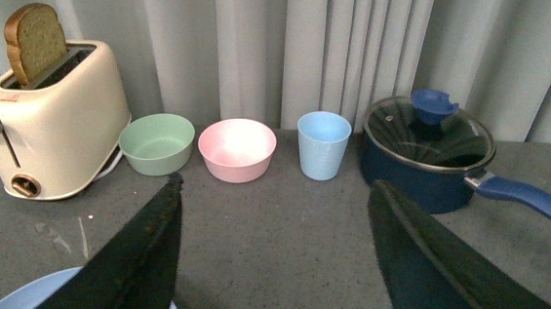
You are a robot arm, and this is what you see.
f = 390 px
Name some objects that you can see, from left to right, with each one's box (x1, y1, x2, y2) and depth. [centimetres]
1. bread slice: [4, 3, 67, 86]; 52.6 cm
2. green bowl: [119, 113, 195, 175]; 63.6 cm
3. pink bowl: [198, 119, 276, 183]; 61.7 cm
4. light blue cup: [297, 111, 352, 181]; 58.5 cm
5. dark blue pot: [361, 134, 474, 213]; 48.4 cm

